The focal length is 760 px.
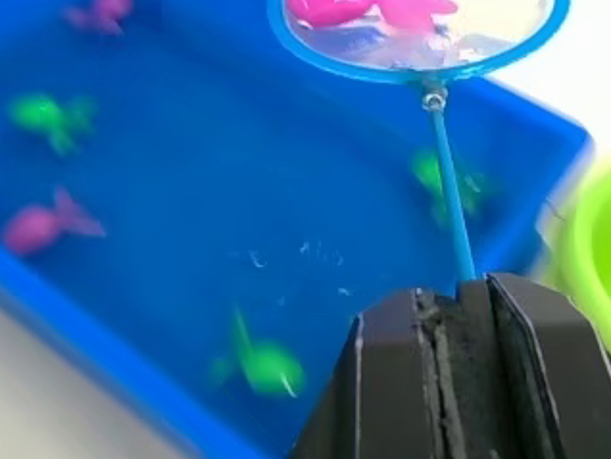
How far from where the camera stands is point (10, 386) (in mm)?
317

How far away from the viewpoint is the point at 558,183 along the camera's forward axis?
29.4cm

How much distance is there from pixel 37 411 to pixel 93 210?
89 millimetres

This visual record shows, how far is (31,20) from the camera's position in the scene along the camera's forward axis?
39.1 cm

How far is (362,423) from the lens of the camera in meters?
0.063

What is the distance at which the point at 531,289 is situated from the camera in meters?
0.081

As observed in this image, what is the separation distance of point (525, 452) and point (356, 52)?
0.146m

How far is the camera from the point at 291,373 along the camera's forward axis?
0.295m

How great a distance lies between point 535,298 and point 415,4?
14.0 cm

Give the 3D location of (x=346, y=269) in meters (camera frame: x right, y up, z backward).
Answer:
(0.018, -0.017, -0.323)

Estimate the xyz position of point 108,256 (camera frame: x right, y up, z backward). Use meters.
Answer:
(-0.082, -0.012, -0.333)

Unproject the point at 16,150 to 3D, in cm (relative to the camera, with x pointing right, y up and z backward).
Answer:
(-13.2, 3.6, -36.9)

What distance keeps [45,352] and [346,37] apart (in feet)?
0.648

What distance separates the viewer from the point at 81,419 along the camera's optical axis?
306 millimetres

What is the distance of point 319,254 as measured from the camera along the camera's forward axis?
328 millimetres

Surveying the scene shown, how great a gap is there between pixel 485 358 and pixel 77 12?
382 mm

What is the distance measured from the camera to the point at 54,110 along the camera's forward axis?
1.252ft
